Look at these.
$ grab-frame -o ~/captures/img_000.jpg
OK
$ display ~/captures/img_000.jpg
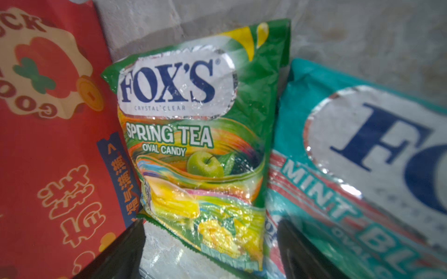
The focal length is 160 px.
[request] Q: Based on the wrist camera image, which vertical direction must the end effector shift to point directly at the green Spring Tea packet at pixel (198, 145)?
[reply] Up
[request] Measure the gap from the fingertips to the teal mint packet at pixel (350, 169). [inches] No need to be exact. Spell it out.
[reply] Three inches
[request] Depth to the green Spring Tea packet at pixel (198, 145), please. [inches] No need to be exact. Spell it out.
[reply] Four inches
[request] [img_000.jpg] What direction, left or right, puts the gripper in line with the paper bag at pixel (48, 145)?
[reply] Left
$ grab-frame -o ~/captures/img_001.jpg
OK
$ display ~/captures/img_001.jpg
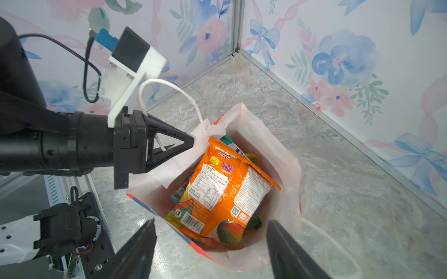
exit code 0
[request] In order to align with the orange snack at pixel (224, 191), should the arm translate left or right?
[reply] Right
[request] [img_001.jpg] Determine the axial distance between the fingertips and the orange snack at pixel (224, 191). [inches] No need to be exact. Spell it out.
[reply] Five inches
